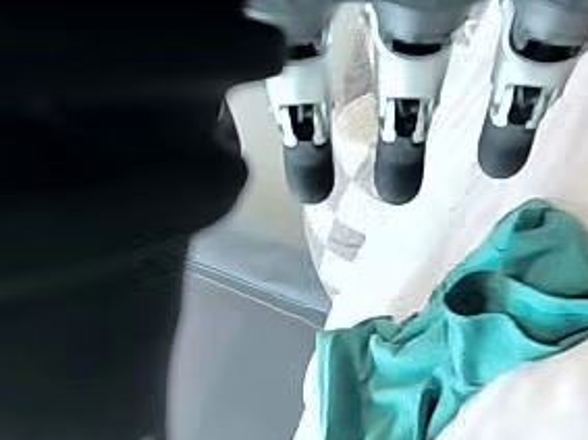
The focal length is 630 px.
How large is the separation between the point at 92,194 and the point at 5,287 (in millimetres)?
11

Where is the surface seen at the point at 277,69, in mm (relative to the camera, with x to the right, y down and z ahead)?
(-2, -16, 69)

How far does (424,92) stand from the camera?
152mm

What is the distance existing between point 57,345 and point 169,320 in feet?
0.041

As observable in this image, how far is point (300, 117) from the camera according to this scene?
0.524 feet

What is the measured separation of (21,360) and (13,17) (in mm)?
29

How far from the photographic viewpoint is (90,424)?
63 mm

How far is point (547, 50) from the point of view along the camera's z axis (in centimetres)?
12.6

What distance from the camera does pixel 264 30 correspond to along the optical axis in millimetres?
66

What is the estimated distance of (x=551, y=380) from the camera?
0.902 feet

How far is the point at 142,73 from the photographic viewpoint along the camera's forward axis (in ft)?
0.191

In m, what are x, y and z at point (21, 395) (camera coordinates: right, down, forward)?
(-0.026, 0.017, 0.059)

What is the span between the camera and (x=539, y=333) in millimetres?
291

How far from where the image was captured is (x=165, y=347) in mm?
68

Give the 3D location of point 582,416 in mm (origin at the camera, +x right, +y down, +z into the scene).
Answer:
(119, 81, 248)
